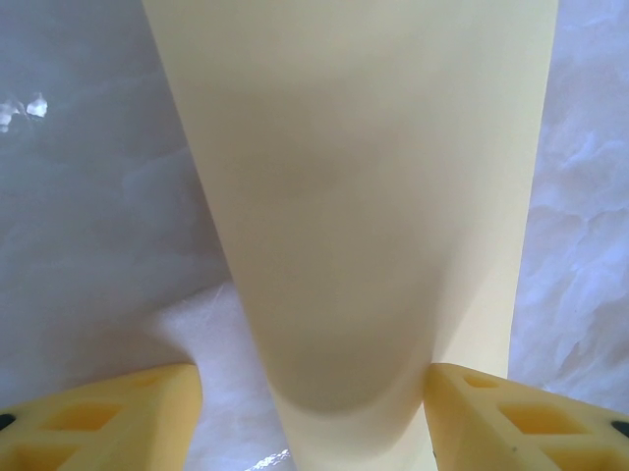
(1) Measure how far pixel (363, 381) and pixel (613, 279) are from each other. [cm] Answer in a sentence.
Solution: I get 11.1 centimeters.
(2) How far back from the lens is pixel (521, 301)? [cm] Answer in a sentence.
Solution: It's roughly 13.0 centimeters from the lens.
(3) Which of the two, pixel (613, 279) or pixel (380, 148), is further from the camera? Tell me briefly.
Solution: Pixel (613, 279), I'd say.
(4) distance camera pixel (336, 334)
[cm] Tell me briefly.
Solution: 9.8 centimeters.
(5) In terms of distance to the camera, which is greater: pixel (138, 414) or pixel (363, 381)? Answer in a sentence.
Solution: That would be pixel (363, 381).
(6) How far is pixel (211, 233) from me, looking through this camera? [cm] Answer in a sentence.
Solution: I'd estimate 7.7 centimeters.
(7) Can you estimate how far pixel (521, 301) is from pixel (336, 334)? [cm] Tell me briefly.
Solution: Best guess: 7.3 centimeters.
